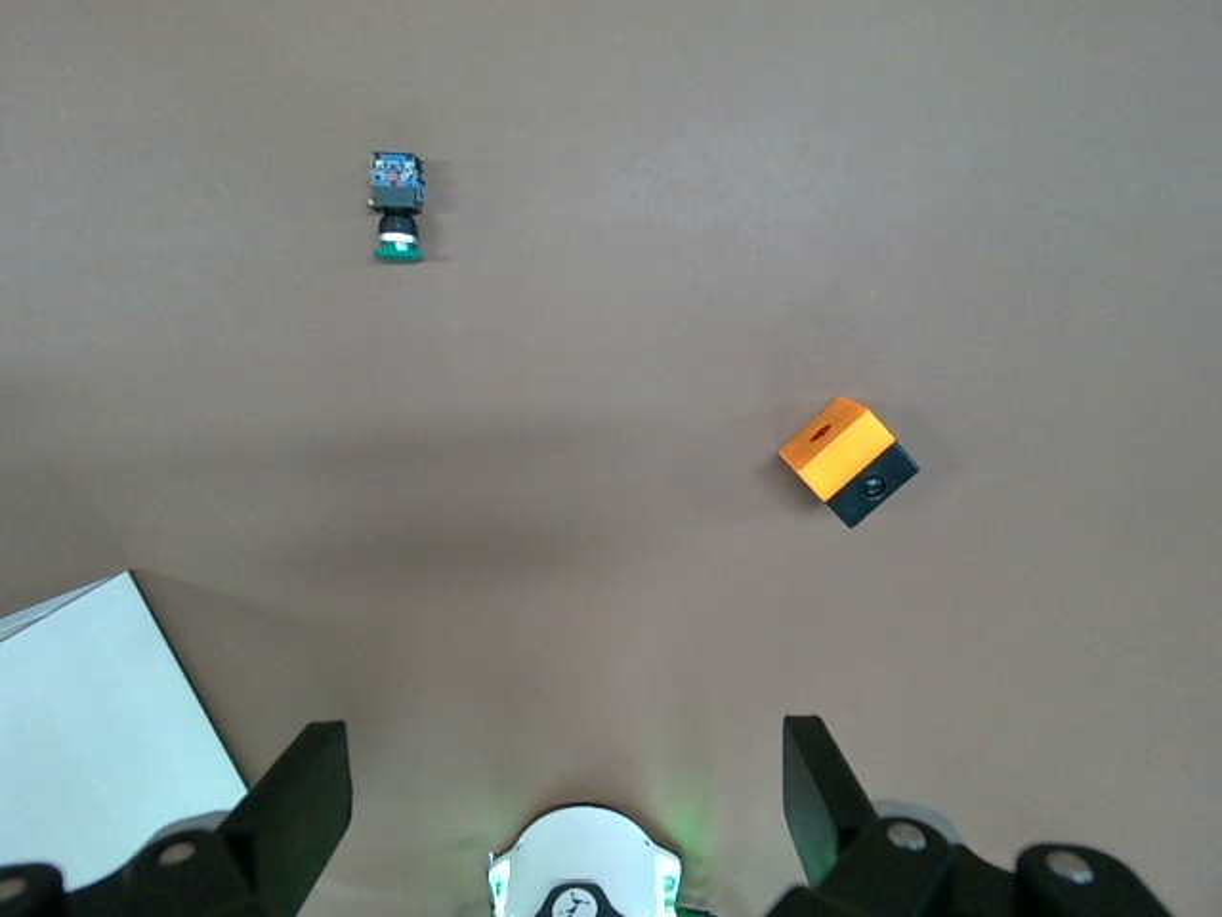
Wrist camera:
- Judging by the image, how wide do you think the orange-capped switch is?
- Looks like 7.0 cm.
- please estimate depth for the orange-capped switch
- I'd say 56.2 cm.
